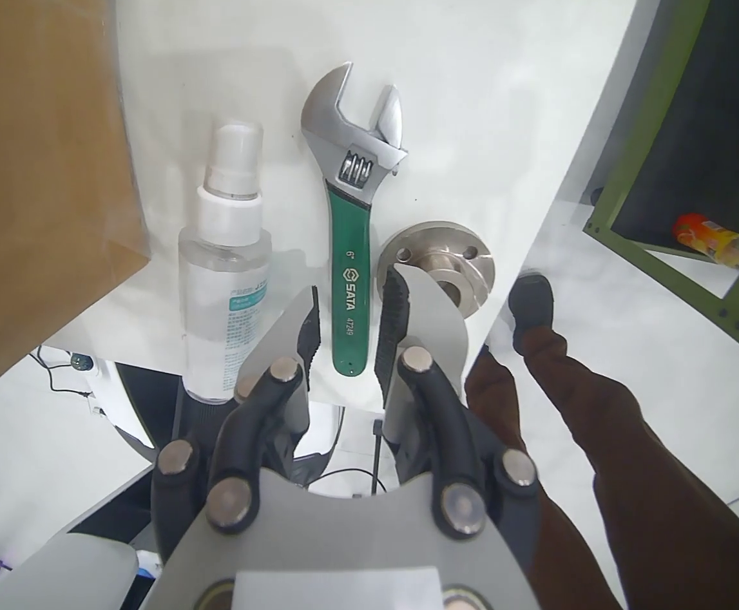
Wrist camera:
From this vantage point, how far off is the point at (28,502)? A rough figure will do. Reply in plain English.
Somewhere near 167 centimeters.

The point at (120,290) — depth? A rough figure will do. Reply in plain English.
About 18 centimeters from the camera.

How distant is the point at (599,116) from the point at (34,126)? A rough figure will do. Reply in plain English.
About 88 centimeters apart.

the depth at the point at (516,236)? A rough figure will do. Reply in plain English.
About 14 centimeters from the camera.

